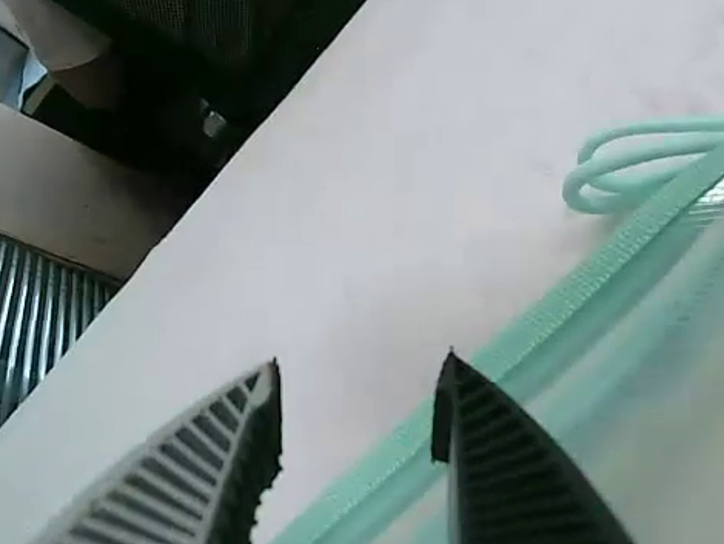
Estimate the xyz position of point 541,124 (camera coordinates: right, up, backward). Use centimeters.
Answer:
(7.2, 5.9, -28.2)

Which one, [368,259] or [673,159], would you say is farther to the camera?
[368,259]

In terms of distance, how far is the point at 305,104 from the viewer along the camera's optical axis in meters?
0.438

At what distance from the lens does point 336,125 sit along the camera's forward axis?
39.7cm

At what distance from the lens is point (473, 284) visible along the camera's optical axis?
26.4 cm

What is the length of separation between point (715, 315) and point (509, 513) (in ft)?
0.434

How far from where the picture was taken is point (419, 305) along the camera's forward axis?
279 mm

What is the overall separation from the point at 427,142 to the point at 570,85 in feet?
0.234

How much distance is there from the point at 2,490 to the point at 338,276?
1.043 feet

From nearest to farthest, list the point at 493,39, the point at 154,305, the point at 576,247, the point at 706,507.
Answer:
the point at 706,507 → the point at 576,247 → the point at 493,39 → the point at 154,305

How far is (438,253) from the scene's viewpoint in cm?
28.6

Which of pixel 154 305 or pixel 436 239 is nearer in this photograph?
pixel 436 239

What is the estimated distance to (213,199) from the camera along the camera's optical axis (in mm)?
467

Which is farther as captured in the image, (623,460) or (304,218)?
(304,218)

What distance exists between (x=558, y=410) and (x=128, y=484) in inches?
5.27

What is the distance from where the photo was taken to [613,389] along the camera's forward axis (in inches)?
7.86

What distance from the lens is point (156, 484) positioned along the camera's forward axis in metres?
0.099

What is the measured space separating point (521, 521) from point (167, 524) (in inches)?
1.80

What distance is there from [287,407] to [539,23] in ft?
0.671

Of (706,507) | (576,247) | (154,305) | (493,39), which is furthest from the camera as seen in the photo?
(154,305)

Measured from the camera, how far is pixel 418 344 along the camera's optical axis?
269 mm

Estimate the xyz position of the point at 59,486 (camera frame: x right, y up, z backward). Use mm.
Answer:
(-183, -129, -416)

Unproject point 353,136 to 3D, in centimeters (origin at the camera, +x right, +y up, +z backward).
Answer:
(-0.5, 7.4, -37.9)
